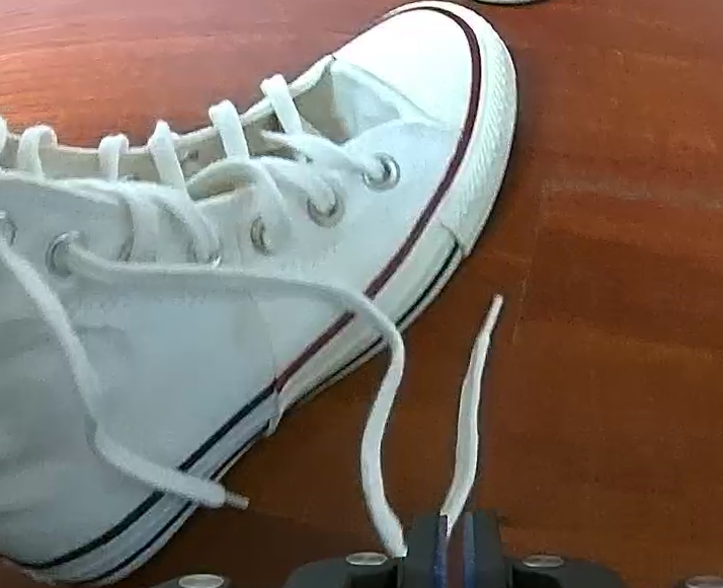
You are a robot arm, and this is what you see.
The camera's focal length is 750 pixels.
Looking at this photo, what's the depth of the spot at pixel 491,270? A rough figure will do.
0.25 m
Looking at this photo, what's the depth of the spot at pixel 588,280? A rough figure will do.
0.24 m
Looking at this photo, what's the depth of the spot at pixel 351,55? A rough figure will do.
0.26 m
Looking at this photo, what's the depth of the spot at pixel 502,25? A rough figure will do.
0.30 m
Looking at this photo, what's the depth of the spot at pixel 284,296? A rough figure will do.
0.22 m
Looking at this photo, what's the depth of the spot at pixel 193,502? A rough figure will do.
0.23 m
